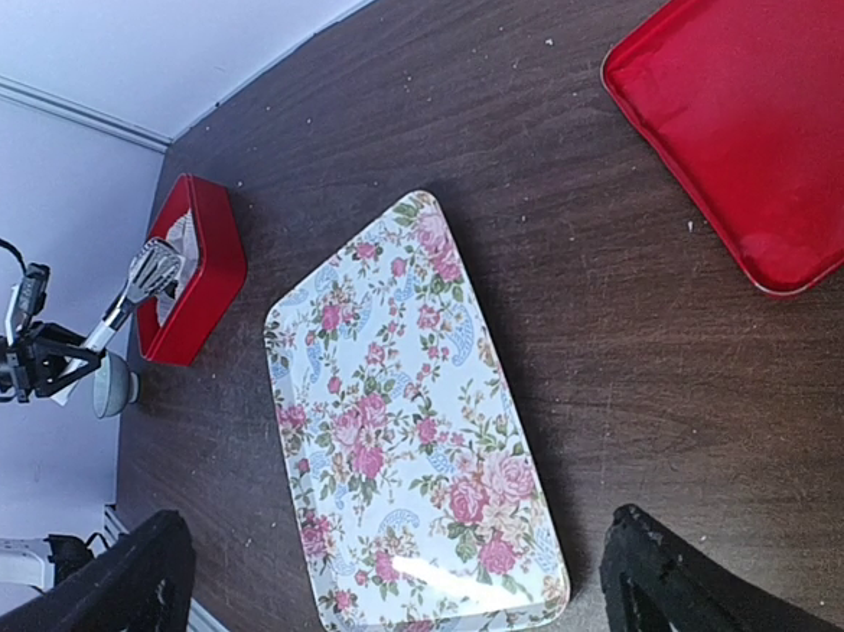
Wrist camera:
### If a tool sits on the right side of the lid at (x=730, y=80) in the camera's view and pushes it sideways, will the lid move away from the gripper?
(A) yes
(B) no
(B)

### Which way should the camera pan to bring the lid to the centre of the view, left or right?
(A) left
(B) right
(B)

